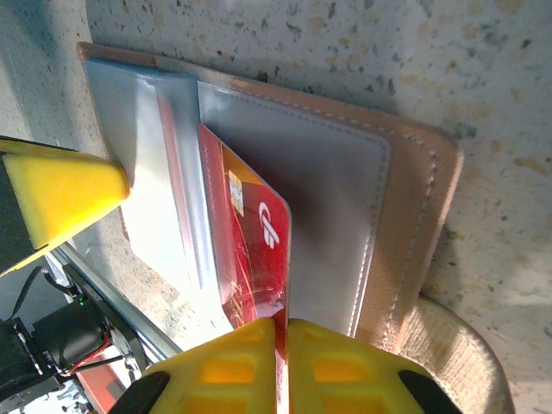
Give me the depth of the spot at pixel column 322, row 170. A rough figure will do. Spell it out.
eight centimetres
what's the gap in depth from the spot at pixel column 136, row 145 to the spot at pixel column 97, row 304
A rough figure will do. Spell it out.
twenty-five centimetres
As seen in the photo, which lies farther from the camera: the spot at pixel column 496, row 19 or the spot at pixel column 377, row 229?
the spot at pixel column 377, row 229
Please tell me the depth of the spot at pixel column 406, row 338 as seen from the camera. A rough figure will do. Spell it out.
nine centimetres
